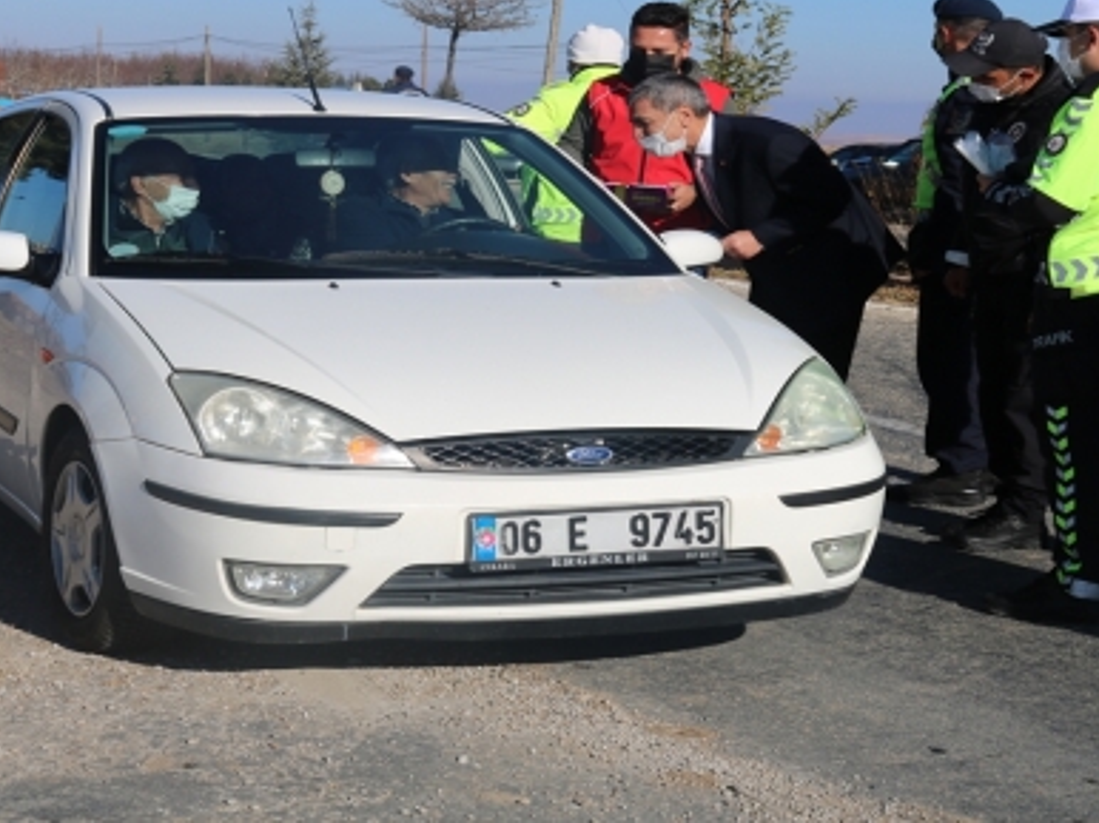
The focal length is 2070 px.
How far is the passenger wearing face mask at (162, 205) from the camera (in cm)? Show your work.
Edge pixels: (162, 138), (162, 254)
Physical span ≈ 31.2 cm
Span in the image = 254 - 138 = 116 px
Depth = focal length · physical span / span in the image = 2070 · 31.2 / 116 = 556.8 cm
